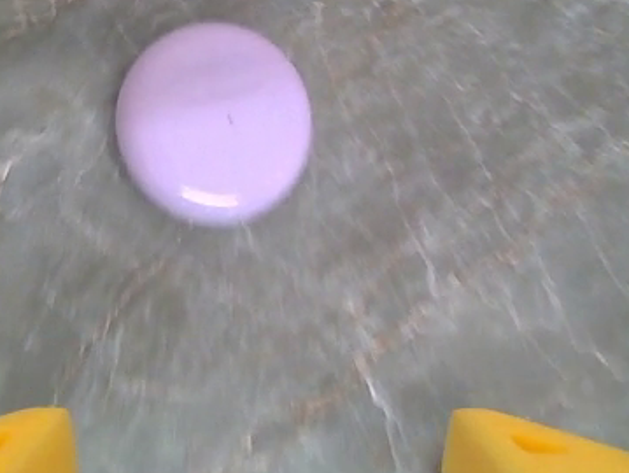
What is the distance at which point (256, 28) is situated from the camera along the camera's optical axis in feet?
0.604

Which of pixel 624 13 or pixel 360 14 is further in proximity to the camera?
pixel 624 13

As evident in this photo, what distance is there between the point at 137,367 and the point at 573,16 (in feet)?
0.580

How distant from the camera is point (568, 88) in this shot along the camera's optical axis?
23.1 cm

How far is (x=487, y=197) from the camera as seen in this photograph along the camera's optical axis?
0.220m

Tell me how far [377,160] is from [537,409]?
0.323 ft

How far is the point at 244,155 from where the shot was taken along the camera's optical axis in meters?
0.167

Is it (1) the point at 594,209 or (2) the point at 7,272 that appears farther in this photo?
(1) the point at 594,209

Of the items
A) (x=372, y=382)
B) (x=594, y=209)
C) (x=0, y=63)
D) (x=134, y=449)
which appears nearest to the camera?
(x=0, y=63)

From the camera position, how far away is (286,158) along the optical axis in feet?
0.563

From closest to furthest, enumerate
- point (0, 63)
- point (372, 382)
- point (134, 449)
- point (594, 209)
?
1. point (0, 63)
2. point (134, 449)
3. point (372, 382)
4. point (594, 209)

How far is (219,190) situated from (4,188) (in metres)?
0.052

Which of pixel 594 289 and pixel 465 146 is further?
pixel 594 289

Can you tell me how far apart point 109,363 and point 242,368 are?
36 mm

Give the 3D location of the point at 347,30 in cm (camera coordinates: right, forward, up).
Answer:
(0.9, 19.6, 5.9)

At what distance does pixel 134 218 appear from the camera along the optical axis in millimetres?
174

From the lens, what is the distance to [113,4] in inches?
6.60

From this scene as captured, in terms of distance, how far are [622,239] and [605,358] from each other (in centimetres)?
4.1

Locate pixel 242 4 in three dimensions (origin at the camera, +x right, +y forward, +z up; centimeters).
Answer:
(-1.9, 18.2, 6.3)

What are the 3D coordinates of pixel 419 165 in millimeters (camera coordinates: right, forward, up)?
(31, 209, 21)

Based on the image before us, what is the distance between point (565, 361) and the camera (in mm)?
236

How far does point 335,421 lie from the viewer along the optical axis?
0.202 meters

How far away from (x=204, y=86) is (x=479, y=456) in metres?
0.110
